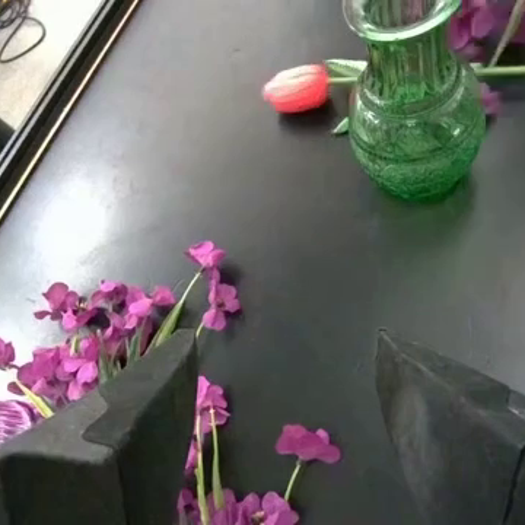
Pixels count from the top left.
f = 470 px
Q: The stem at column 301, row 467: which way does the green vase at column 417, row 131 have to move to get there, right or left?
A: left
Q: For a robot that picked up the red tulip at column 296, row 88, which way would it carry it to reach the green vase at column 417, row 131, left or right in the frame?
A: right
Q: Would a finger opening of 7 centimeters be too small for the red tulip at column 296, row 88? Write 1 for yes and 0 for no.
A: 0
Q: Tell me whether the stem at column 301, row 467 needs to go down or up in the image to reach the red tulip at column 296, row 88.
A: up
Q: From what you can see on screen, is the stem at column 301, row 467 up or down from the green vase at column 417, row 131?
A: down
